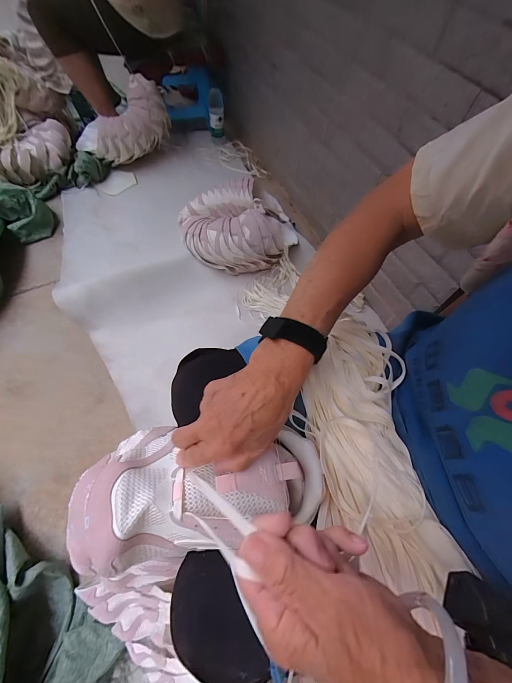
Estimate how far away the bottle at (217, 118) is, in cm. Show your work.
Edges: (216, 87), (217, 141)
Physical span ≈ 24.2 cm
Span in pixels = √((217 − 216)² + (141 − 87)²) = 54 px
Focal length ≈ 280 px
Distance = focal length × physical span / span in pixels = 280 × 24.2 / 54 = 125.5 cm
